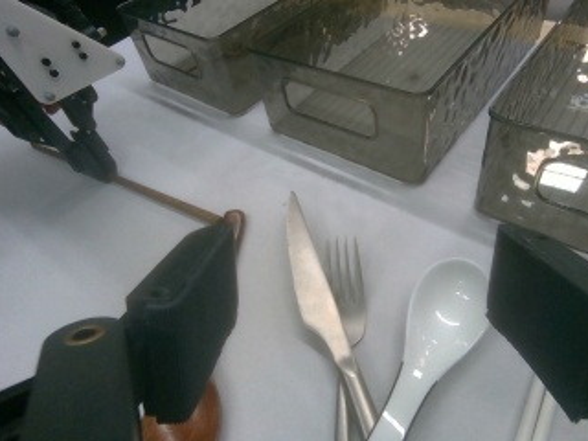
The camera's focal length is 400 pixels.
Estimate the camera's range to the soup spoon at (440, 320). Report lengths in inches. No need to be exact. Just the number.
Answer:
8
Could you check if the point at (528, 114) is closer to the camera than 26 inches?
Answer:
Yes
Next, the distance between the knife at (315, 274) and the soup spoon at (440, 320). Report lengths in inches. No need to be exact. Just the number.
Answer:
3
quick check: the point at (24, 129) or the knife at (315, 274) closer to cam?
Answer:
knife at (315, 274)
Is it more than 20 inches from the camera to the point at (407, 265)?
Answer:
No
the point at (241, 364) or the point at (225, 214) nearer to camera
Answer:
point at (241, 364)
